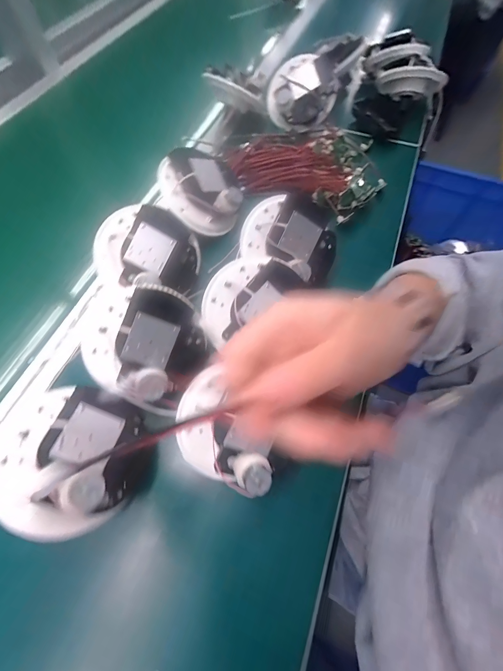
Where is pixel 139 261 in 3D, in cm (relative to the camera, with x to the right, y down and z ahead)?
(-13.3, -8.7, 34.2)

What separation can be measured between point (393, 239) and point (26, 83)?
3.041ft

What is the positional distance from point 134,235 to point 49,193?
843 mm

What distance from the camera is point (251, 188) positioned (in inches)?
18.65

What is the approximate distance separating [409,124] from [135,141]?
741 millimetres

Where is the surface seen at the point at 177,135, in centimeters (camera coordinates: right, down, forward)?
(-23.1, -61.9, 89.2)

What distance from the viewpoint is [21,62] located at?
0.656 metres

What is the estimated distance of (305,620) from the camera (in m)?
0.321

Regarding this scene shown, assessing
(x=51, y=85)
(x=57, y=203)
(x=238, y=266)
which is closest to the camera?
(x=238, y=266)

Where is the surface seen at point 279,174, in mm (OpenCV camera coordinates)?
(45, -264, 471)

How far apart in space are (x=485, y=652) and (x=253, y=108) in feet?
2.329

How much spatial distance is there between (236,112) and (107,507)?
677 millimetres

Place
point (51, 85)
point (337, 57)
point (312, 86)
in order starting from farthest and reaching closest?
1. point (51, 85)
2. point (337, 57)
3. point (312, 86)

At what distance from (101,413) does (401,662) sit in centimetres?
28.1

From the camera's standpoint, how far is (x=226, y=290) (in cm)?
32.3

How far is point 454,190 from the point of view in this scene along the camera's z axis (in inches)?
30.32

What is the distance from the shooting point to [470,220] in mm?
793

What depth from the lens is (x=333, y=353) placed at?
0.126m

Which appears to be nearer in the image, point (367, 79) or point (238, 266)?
point (238, 266)

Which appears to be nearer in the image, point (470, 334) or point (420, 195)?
point (470, 334)

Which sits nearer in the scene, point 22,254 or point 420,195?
point 420,195

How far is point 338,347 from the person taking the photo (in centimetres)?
12.7

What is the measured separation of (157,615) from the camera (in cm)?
29.1
